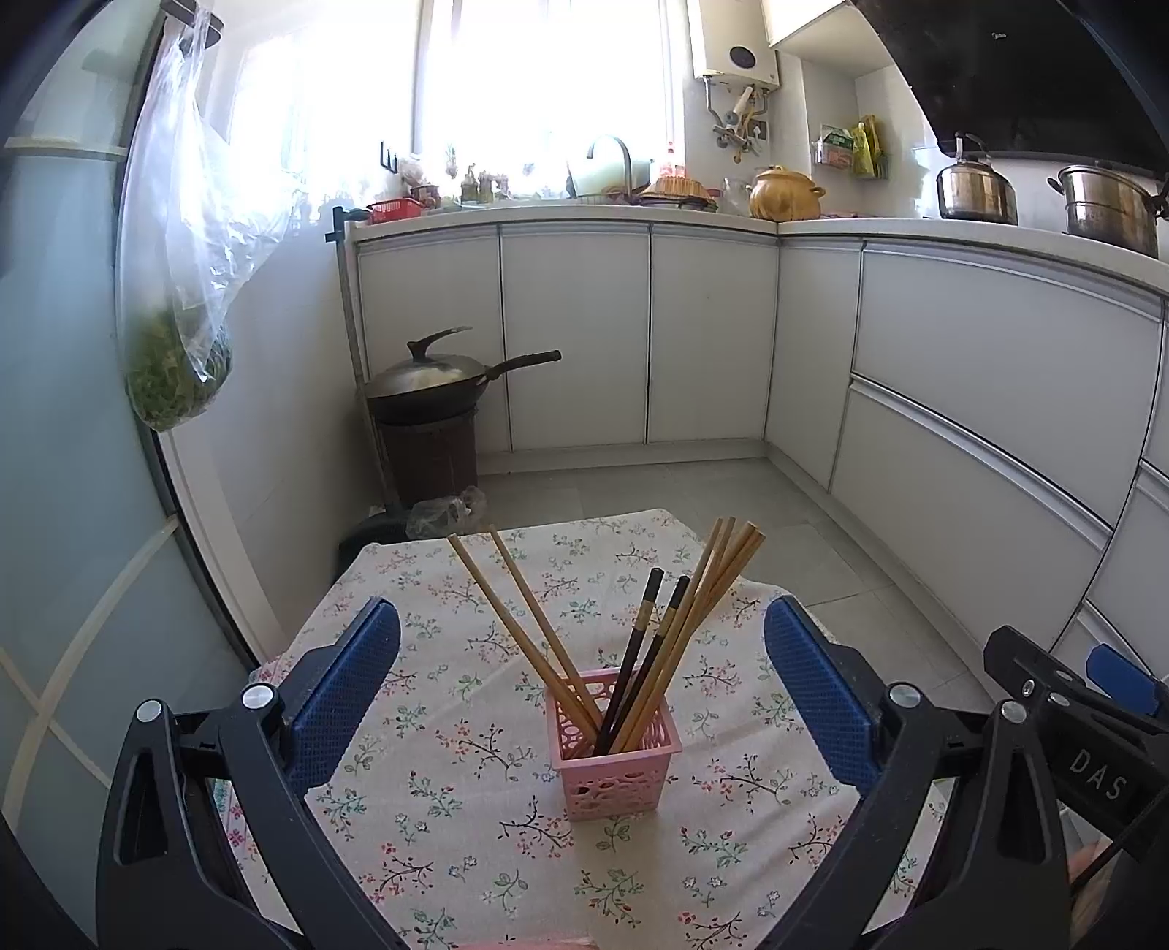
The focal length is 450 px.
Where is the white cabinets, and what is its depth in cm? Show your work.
Position in the image: (578, 335)
Edges: (507, 340), (646, 335)
Size in pixels = √((646 − 507)² + (340 − 335)²) = 139 px
Physical size ≈ 38.6 cm
Depth = focal length × physical size / size in pixels = 450 × 38.6 / 139 = 125.0 cm
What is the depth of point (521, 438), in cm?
131.4
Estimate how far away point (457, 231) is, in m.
1.021
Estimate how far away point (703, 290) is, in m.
1.168
